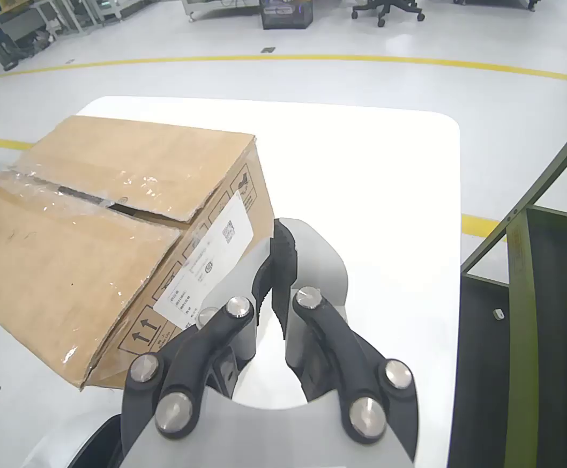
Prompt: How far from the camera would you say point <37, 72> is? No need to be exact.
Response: 289 cm.

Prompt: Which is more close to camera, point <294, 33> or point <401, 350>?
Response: Point <401, 350>.

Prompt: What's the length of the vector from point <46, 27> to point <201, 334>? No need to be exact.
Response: 597 cm.

